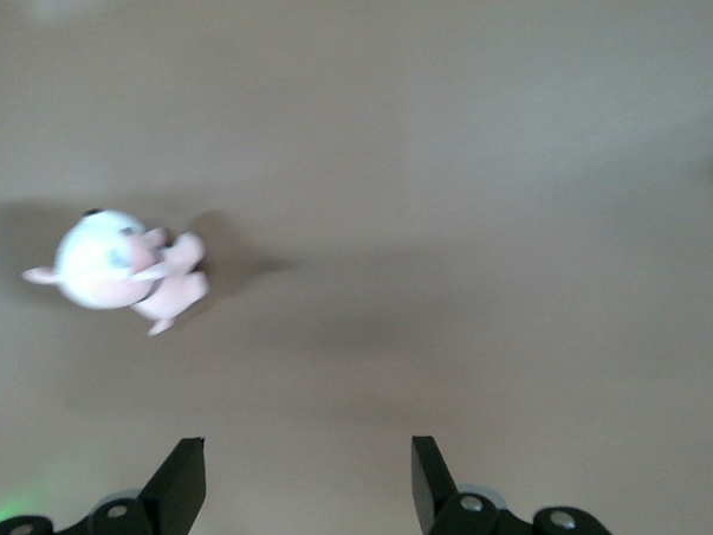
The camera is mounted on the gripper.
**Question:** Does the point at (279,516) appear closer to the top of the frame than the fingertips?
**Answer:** No.

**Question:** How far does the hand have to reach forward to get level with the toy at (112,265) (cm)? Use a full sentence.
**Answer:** In the pointing direction, the distance still to close between the jaws and the toy at (112,265) is 33.8 cm.

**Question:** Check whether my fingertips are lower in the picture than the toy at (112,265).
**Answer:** Yes.

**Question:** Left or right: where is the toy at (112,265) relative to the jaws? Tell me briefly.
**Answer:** Measured against the claw, the toy at (112,265) lies left.

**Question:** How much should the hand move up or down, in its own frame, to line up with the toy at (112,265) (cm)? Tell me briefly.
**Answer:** Move 4.3 cm up.

